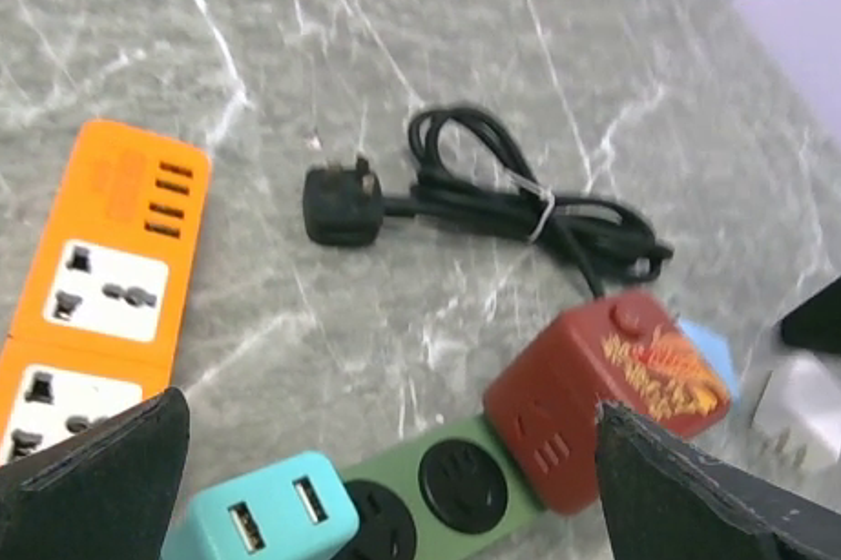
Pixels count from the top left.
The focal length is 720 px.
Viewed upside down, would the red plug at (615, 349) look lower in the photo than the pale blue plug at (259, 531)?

Yes.

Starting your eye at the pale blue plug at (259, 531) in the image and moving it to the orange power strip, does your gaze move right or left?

Left.

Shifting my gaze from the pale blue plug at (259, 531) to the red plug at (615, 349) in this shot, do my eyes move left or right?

Right.

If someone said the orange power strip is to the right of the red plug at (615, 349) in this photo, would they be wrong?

Yes.

